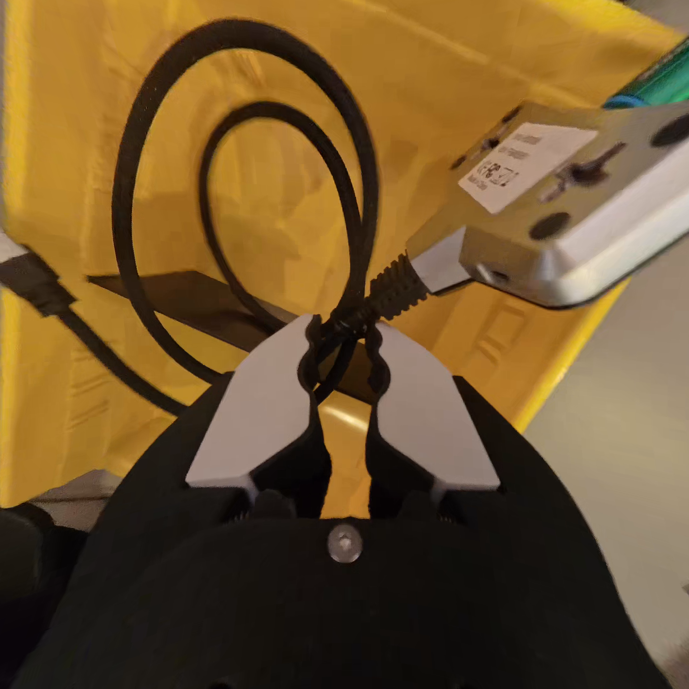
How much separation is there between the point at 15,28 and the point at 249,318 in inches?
5.02

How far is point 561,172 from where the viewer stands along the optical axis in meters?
0.065

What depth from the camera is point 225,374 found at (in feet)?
0.299

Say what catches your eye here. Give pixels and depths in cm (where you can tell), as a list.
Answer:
- yellow bin (429,93): 12.7 cm
- green plug (663,82): 6.6 cm
- black HDMI cable (357,318)
- silver switch (559,193): 6.2 cm
- black divider (179,294): 16.7 cm

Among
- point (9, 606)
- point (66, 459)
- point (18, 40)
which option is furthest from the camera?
point (9, 606)

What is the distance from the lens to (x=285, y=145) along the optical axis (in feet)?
0.600

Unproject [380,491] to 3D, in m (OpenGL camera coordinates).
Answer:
(0.026, -0.107, -0.211)

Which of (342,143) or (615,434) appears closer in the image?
(342,143)

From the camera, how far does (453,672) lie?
3.7 cm

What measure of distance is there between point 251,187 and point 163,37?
0.243 feet

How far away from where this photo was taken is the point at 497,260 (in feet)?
0.230

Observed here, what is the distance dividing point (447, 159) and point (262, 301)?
14.9 centimetres

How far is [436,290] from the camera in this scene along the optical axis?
10.0 cm

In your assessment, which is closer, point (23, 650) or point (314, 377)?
point (314, 377)

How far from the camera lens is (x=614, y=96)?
0.234ft

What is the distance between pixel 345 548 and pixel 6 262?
0.146 metres

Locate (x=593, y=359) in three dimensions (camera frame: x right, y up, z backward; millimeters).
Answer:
(171, -10, -199)

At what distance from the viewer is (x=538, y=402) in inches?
4.13
